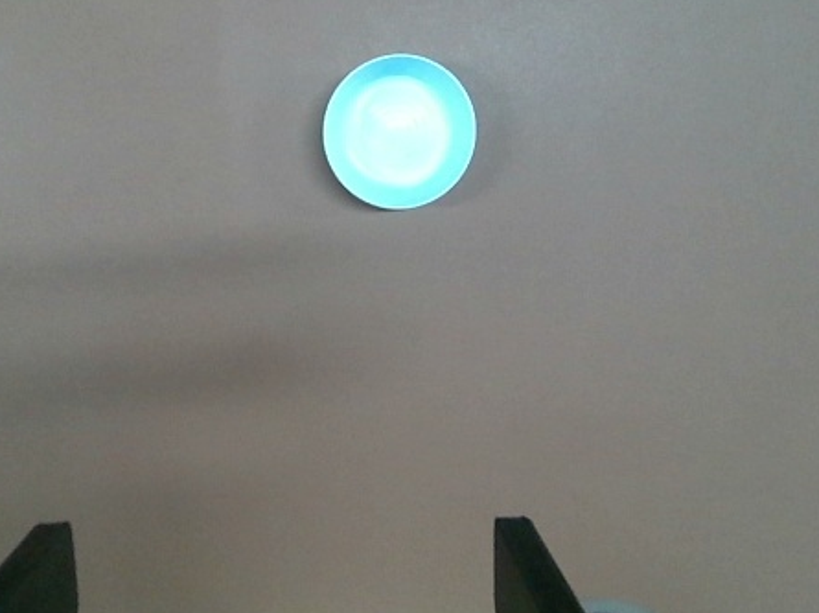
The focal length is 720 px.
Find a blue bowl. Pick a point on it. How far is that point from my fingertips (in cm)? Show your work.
Where the fingertips would meet: pixel (285, 531), depth ≈ 16.4 cm
Blue bowl: pixel (398, 120), depth ≈ 59.3 cm
Ahead = object depth − fingertip depth = 59.3 − 16.4 = 42.9 cm
Right of the fingertips ≈ 6.6 cm
Down from the fingertips ≈ -18.5 cm
Total distance = √(ahead² + right² + down²) = √(42.9² + 6.6² + (-18.5)²) = 47.2 cm
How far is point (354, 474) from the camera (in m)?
0.655
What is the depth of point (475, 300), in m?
0.621
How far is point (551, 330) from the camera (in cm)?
62.3
